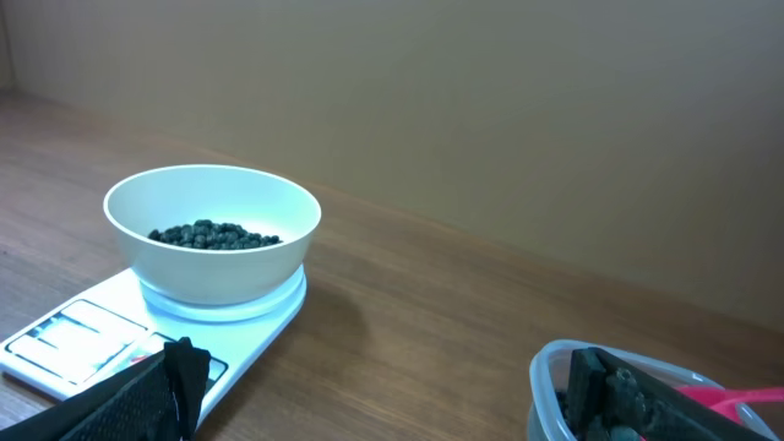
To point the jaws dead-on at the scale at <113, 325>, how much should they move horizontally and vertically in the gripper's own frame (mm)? left by 206 / down by 123
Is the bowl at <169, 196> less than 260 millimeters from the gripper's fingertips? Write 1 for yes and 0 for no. 0
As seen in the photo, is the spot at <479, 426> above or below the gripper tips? below
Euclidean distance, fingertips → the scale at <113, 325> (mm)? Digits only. 290
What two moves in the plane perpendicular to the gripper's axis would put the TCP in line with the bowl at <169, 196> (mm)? left by 207 / down by 63
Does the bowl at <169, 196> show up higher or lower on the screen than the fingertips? higher
